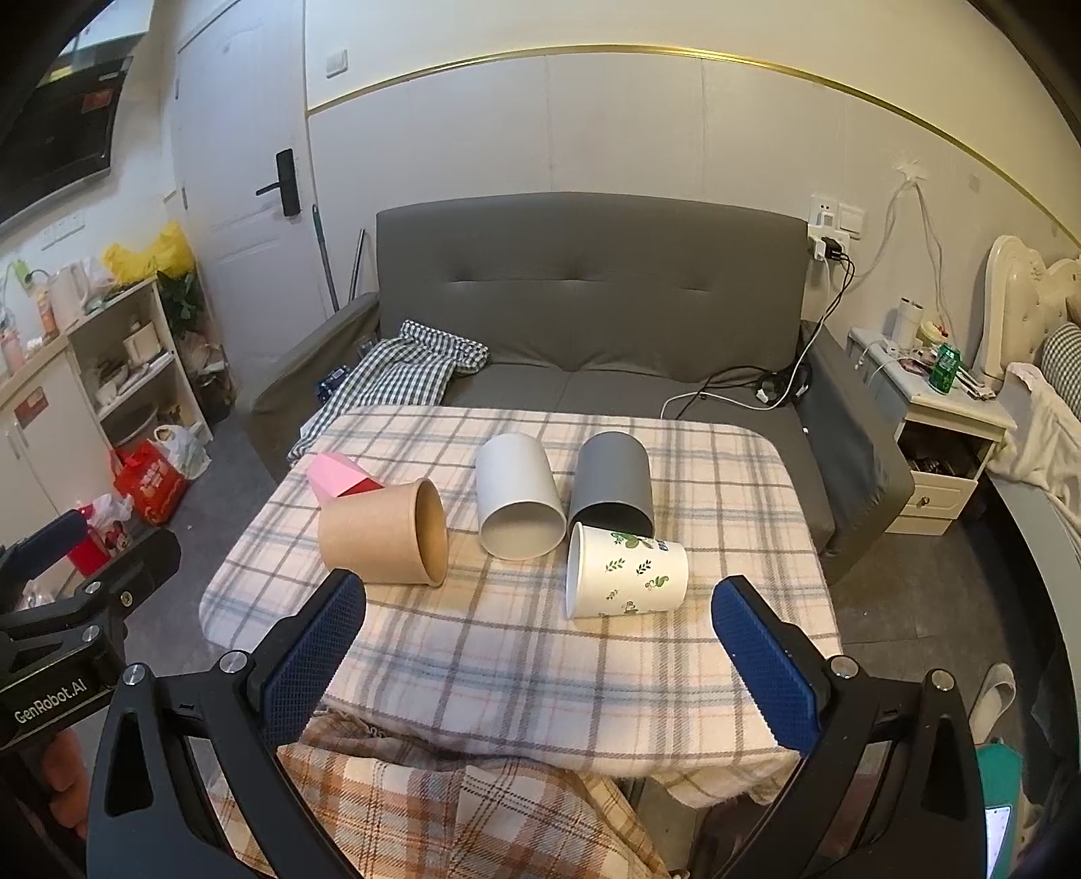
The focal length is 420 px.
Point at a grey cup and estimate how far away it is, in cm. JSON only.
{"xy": [613, 489], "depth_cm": 32.2}
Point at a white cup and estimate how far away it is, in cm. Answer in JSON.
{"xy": [508, 492], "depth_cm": 32.4}
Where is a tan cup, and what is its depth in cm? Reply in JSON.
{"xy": [388, 535], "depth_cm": 28.8}
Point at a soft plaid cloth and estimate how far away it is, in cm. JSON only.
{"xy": [482, 663], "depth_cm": 27.6}
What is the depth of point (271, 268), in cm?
128.2
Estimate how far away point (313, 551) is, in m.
0.36
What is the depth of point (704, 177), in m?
0.82
